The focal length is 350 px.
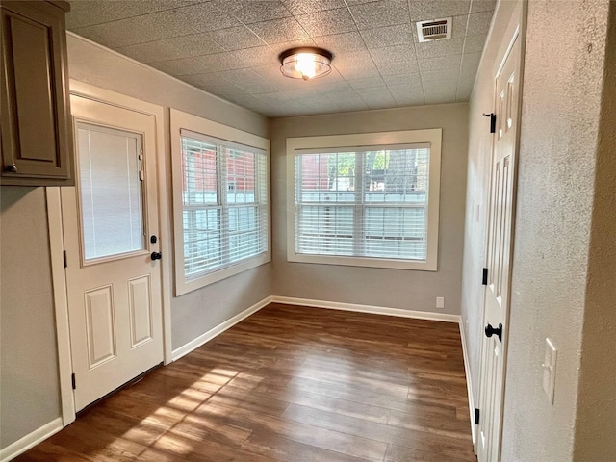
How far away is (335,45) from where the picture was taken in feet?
7.61

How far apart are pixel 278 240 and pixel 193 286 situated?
5.31ft

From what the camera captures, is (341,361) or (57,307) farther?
(341,361)

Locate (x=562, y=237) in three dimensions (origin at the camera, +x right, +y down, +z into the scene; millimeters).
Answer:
(526, 13, 721)

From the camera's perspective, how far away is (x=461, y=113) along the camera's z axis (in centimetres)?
380

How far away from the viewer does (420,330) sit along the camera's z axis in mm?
3775

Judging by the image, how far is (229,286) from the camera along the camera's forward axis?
3902mm

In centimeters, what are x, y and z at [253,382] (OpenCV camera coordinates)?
(-43, 120, 276)

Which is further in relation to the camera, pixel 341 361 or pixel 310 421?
pixel 341 361

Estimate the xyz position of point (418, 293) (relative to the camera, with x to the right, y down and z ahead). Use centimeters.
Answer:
(131, 74, 415)

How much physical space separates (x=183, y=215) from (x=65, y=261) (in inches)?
43.9

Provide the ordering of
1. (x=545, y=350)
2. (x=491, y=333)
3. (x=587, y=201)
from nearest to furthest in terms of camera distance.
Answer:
(x=587, y=201), (x=545, y=350), (x=491, y=333)

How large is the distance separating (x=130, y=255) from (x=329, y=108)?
2644 mm

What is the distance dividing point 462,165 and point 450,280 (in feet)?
4.28

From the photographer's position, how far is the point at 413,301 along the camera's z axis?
418 centimetres

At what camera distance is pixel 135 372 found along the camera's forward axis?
9.00 ft

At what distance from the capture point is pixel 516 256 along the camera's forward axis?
3.86ft

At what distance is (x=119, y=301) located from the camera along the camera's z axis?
258 cm

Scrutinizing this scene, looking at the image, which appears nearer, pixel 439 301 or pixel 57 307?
pixel 57 307

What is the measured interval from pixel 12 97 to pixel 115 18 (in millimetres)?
783

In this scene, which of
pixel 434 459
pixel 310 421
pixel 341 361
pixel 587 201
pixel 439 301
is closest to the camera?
pixel 587 201

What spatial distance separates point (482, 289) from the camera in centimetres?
201

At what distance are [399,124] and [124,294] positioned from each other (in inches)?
130
